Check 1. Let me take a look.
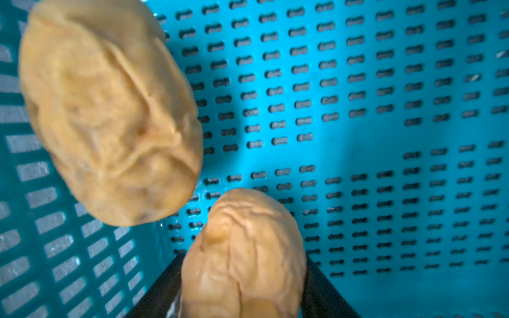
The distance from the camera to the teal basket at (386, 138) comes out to 108 millimetres.
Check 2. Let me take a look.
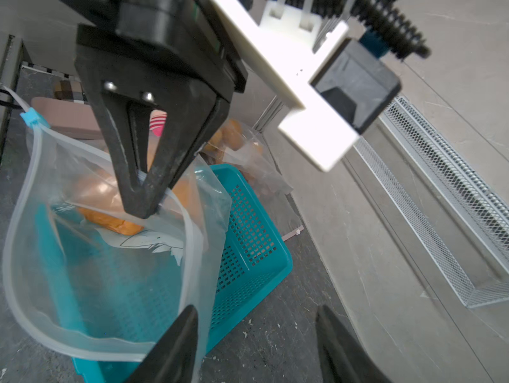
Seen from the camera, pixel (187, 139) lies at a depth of 111 millimetres.
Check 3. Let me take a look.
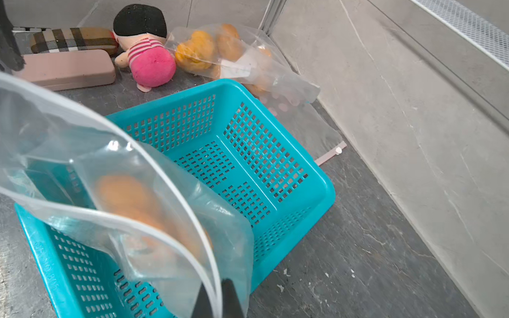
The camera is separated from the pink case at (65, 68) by 401 millimetres.
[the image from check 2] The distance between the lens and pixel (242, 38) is 90 millimetres.
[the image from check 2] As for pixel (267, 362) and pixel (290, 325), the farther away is pixel (290, 325).
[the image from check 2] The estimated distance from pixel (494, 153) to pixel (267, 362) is 612 millimetres.
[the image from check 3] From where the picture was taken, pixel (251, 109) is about 423 millimetres away.
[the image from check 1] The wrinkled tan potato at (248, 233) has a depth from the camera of 69 millimetres.
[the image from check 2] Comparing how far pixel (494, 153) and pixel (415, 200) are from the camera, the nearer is pixel (494, 153).
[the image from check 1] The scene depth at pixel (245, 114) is 112 millimetres.
